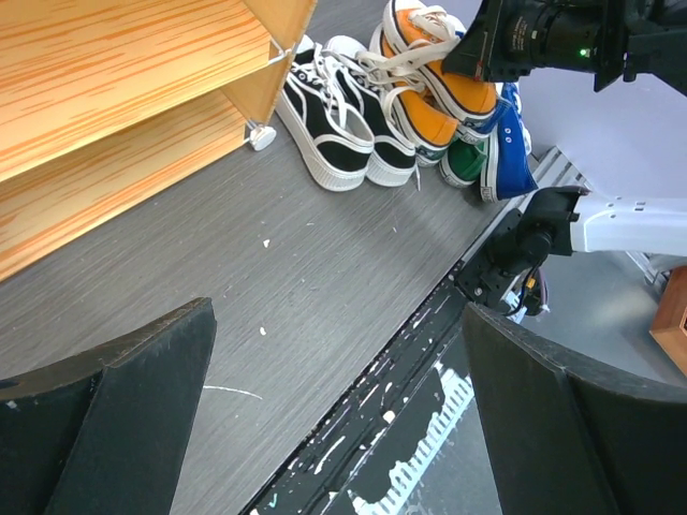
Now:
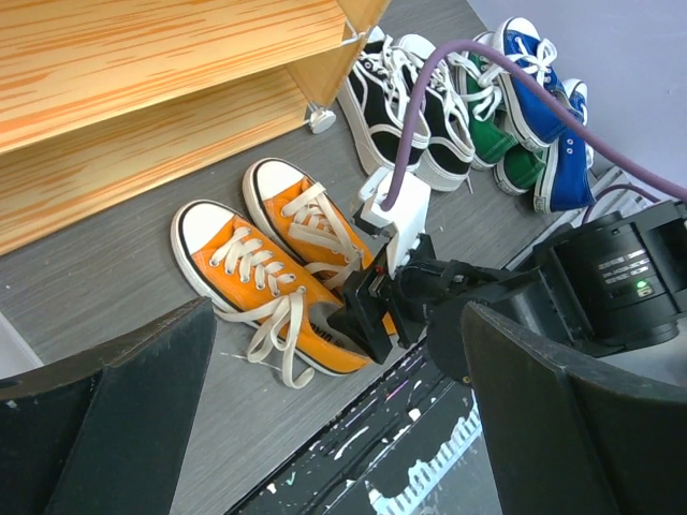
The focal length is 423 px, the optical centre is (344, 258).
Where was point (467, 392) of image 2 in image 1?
[437, 386]
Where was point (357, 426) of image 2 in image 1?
[334, 437]
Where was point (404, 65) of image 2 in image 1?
[337, 71]
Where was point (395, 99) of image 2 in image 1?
[334, 107]
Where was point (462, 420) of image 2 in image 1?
[435, 414]
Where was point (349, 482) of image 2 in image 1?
[332, 494]
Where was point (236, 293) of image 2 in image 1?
hidden
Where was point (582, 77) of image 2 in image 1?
hidden
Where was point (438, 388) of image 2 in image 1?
[409, 388]
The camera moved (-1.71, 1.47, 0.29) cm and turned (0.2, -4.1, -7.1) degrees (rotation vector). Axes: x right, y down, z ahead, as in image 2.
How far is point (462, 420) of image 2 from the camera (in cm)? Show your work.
In image 1: (435, 414)
Lens distortion: small
Without the rotation = (435, 414) rotated by (-0.2, 4.1, 7.1) degrees = (447, 430)
Shift in x = 447 - 462 = -15 px
Pixels from centre = 447 - 344 = 103 px
Depth = (focal length × move right - pixels from centre × move ahead) / shift = (423 × (-1.71) - 103 × 0.29) / (-15) = (-723.33 - 29.87) / (-15) = -753.2 / (-15) = 50.2 cm
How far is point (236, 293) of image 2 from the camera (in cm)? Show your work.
In image 1: hidden, so can't triangulate
Estimated depth ≈ 41.5 cm
